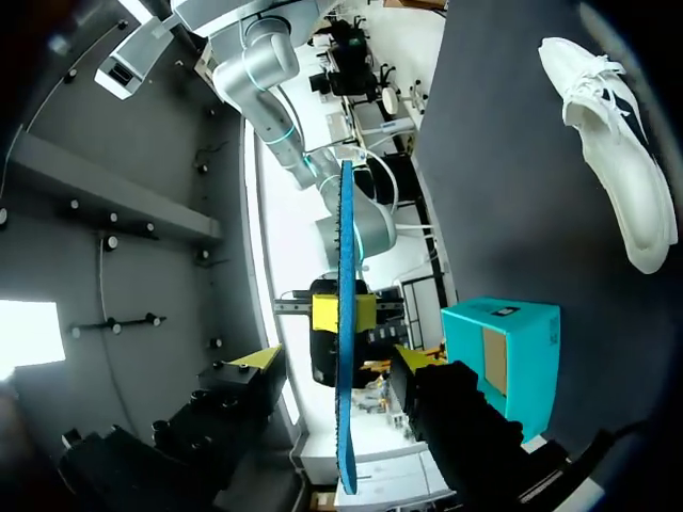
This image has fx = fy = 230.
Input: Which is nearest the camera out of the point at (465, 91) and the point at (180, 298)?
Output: The point at (465, 91).
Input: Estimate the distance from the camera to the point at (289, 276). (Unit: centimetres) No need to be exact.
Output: 329 cm.
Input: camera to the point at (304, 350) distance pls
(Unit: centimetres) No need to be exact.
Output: 323 cm.
